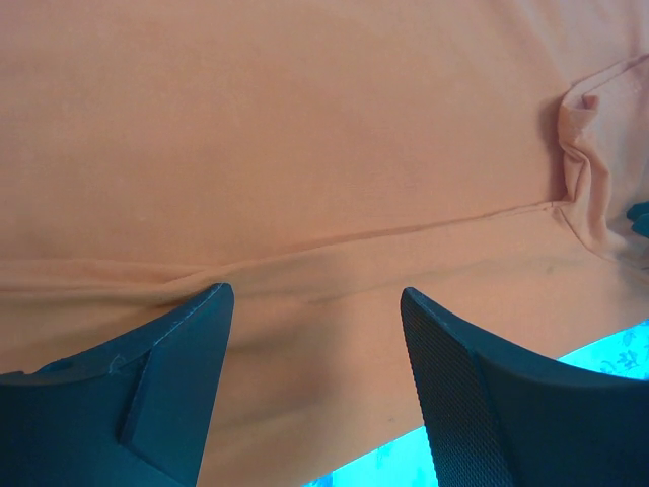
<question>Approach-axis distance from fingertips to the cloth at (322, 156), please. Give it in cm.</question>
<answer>approximately 5.9cm</answer>
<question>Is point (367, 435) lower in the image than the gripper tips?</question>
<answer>yes</answer>
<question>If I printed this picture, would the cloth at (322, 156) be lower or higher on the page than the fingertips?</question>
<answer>higher</answer>
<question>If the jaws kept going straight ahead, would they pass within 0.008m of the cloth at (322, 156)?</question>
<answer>no</answer>
